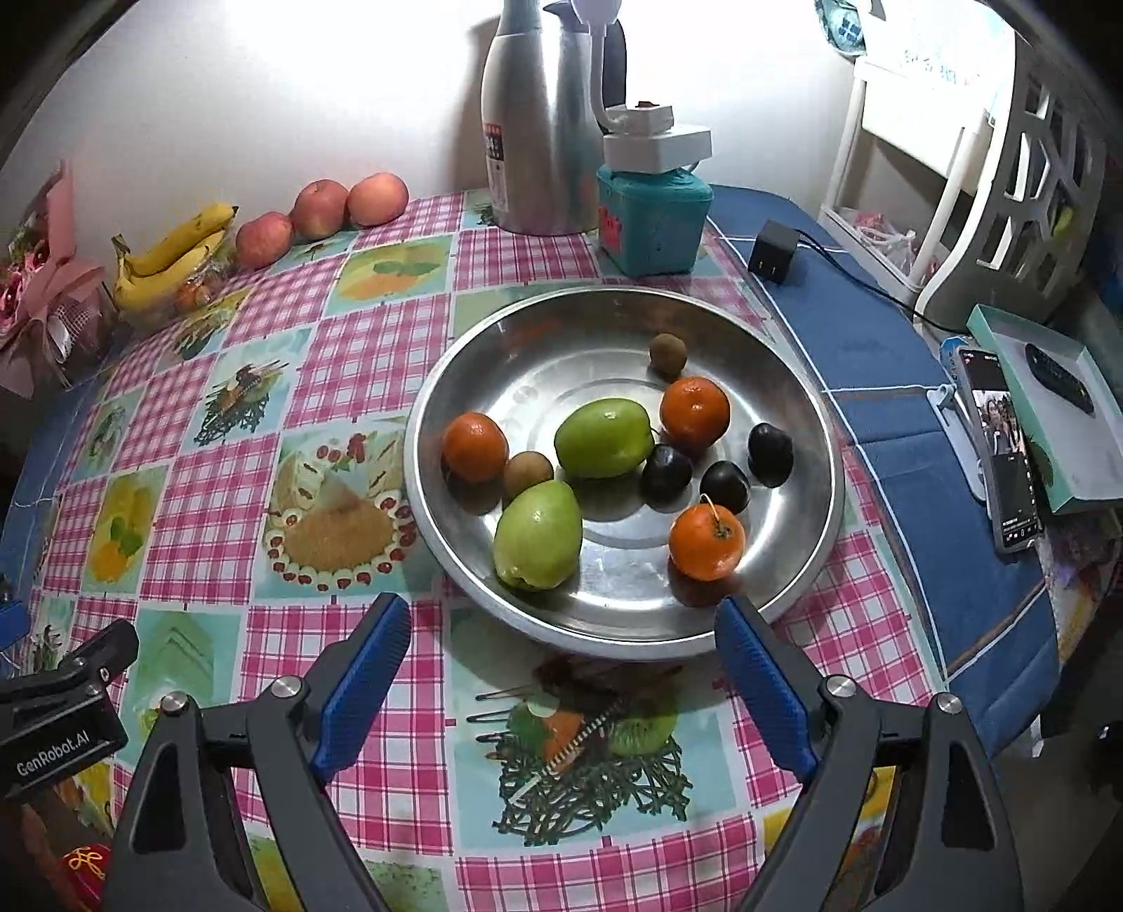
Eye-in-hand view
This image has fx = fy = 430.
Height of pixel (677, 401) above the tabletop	2.9 centimeters.
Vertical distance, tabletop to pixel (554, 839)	1.9 centimeters.
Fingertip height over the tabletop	7.1 centimeters.
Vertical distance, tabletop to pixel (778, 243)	3.8 centimeters.
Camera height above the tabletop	20.1 centimeters.
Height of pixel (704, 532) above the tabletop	3.0 centimeters.
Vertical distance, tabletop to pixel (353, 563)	0.0 centimeters.
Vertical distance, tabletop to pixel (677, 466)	1.8 centimeters.
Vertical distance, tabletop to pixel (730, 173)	1.9 centimeters.
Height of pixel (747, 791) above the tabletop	1.8 centimeters.
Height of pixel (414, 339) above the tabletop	0.0 centimeters.
